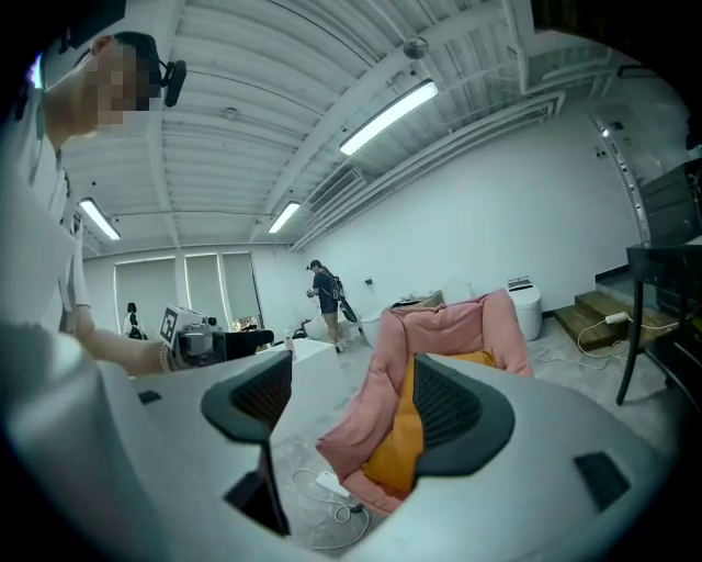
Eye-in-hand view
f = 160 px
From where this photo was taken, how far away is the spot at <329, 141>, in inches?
71.1
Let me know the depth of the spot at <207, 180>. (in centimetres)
171.8
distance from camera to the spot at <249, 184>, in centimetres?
217.4
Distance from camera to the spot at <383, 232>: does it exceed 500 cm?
No.
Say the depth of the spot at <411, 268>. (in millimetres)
2751
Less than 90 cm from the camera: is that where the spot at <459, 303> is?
Yes.
